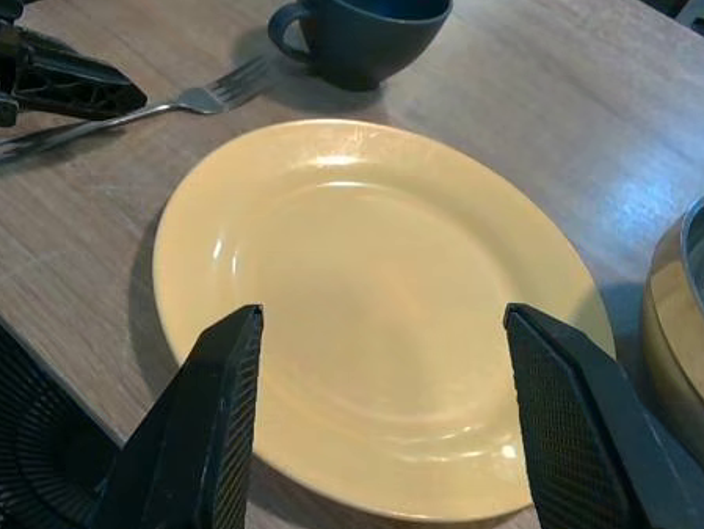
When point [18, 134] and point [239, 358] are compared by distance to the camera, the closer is point [239, 358].
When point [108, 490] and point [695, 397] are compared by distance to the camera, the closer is point [108, 490].
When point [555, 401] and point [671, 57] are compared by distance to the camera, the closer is point [555, 401].
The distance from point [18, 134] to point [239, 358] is 10.5in.
